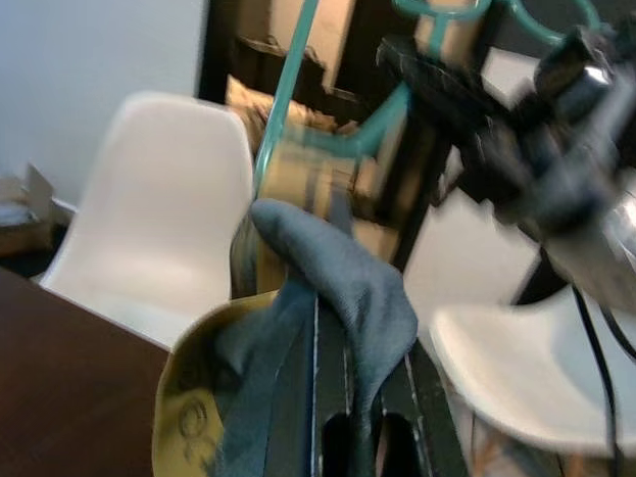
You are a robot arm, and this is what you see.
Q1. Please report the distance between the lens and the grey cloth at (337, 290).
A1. ~3.3 in

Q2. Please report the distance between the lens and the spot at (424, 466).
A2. ~2.5 in

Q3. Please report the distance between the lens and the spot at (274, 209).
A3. ~4.3 in

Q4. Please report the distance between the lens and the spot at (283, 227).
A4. ~4.1 in

